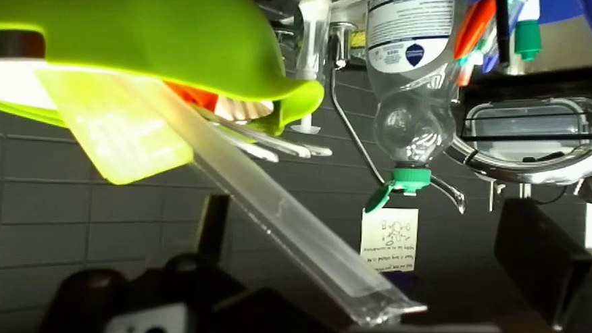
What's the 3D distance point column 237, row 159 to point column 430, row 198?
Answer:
Somewhere around 91.8 cm.
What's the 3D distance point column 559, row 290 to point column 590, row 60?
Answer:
Somewhere around 86.6 cm.
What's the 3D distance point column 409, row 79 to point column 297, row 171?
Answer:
Somewhere around 44.3 cm.
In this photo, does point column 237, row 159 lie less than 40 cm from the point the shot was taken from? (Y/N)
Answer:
Y
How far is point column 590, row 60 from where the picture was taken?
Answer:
85.6 cm, roughly.
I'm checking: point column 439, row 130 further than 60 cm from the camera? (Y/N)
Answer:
N
